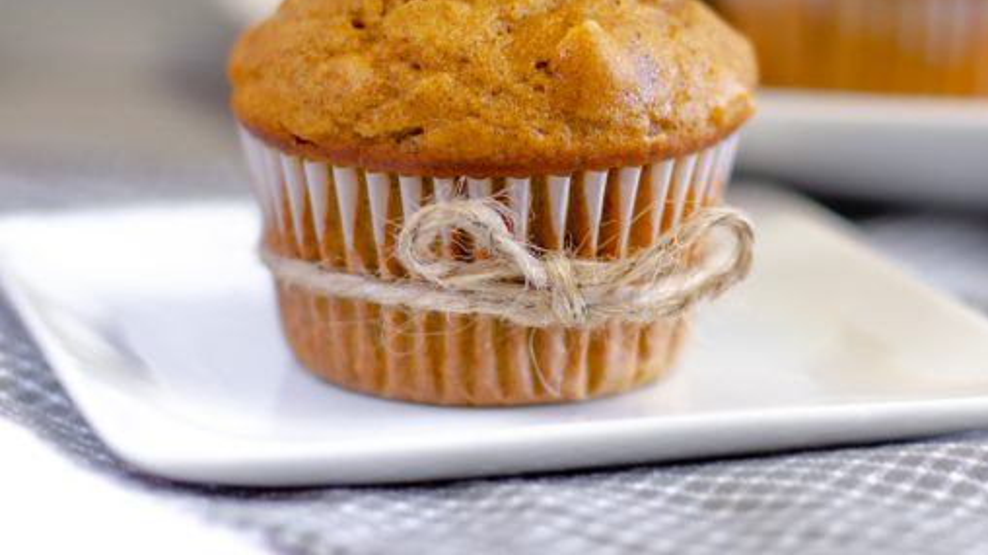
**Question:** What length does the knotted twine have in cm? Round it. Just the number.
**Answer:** 6

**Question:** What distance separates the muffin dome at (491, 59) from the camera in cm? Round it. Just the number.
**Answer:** 38

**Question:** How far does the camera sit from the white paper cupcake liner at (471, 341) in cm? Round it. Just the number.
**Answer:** 39

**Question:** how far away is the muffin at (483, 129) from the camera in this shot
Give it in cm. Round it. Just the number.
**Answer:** 37

